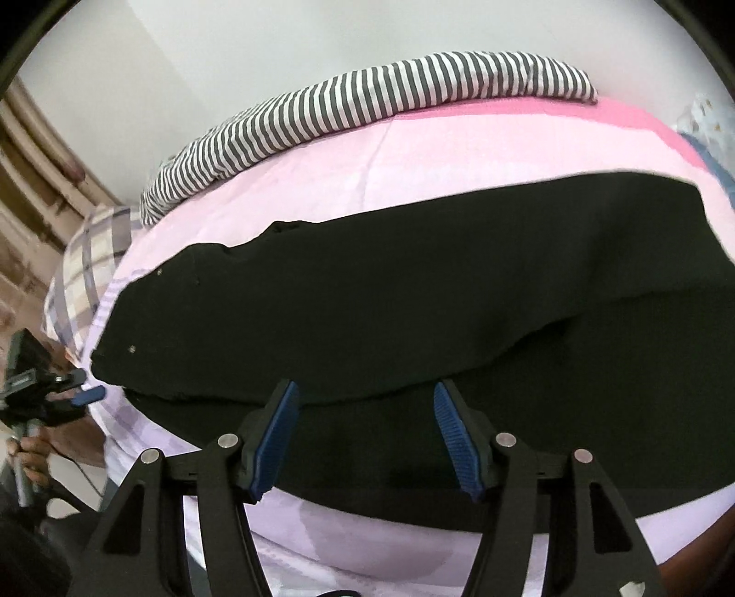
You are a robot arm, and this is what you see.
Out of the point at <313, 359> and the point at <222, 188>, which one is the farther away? point at <222, 188>
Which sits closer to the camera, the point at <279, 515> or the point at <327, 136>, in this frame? point at <279, 515>
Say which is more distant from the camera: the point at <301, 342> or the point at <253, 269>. point at <253, 269>
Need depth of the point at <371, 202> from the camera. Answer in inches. 10.0
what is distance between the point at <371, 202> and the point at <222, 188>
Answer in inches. 13.0
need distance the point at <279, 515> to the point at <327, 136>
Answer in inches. 18.3
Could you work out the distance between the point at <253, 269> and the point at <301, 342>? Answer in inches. 3.6
